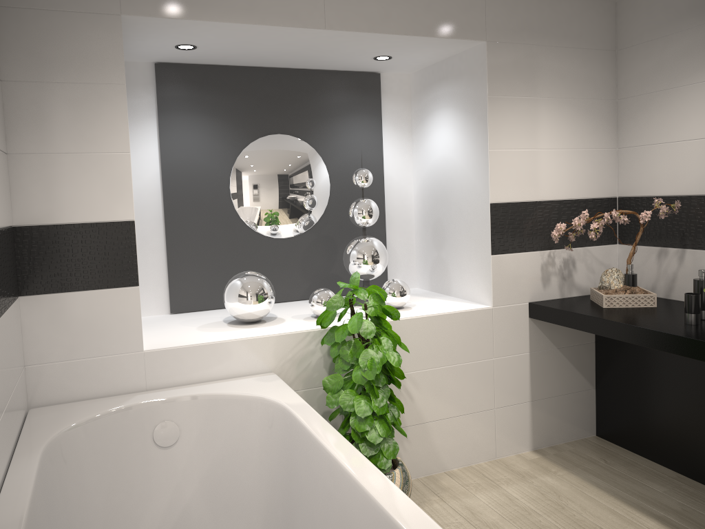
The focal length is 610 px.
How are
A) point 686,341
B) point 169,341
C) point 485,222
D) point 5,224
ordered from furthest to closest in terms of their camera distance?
point 485,222
point 169,341
point 686,341
point 5,224

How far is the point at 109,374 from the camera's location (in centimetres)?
256

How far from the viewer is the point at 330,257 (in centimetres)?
379

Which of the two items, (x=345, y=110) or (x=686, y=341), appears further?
(x=345, y=110)

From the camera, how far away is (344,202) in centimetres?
380

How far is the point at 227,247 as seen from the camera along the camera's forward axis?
354 centimetres

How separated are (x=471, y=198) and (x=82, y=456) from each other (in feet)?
7.43

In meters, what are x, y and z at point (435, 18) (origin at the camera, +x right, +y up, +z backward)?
(0.42, 1.13, -3.05)

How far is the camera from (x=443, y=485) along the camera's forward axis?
10.1ft

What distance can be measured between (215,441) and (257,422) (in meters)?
0.22

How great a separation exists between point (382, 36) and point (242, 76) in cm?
94

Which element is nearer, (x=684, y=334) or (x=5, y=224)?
(x=5, y=224)

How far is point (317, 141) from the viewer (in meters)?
3.71

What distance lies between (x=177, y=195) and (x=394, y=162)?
139 centimetres

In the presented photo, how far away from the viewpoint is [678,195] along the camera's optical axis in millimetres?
3213

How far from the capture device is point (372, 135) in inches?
152

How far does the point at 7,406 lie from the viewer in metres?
1.96

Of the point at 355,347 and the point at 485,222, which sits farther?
the point at 485,222

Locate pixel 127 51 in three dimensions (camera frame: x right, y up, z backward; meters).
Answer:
(-1.14, 0.98, -3.08)

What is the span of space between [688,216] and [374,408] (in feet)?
6.33

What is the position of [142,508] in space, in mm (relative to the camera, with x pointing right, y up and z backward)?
(-836, -1053, -2432)

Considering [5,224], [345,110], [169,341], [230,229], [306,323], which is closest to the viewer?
[5,224]

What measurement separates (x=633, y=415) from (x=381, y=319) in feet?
5.34
